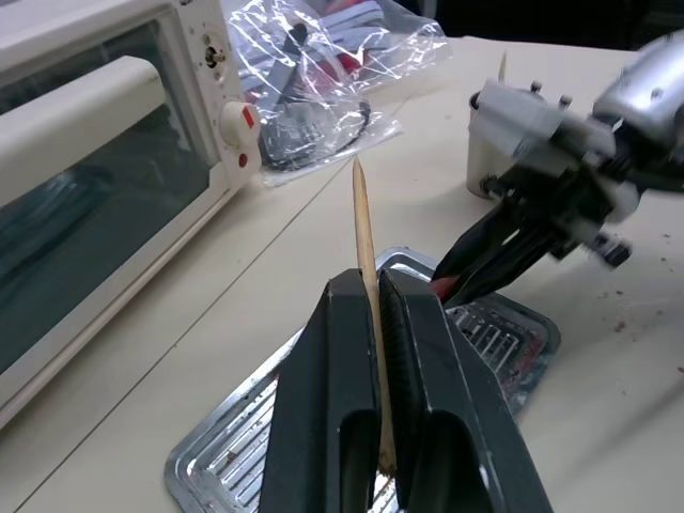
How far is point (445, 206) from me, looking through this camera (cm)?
37.3 cm.
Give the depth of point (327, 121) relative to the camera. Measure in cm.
45.7 cm.
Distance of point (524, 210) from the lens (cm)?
22.7 cm.
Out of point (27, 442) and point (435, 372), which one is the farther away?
Point (27, 442).
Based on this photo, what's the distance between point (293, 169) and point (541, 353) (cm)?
29.9 cm.
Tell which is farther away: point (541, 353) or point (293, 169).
Point (293, 169).
